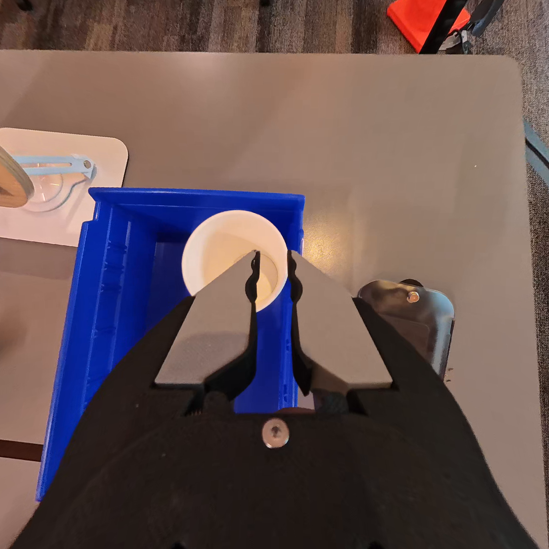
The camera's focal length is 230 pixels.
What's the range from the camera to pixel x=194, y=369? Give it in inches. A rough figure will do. roughly 3 in
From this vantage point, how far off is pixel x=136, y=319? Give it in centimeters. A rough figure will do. roughly 29 cm
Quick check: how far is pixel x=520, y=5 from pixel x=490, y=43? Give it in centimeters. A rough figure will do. roughly 27 cm
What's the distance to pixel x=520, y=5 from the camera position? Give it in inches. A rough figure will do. roughly 46 in
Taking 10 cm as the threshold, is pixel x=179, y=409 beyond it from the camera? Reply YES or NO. NO
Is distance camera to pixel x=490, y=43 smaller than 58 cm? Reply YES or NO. NO
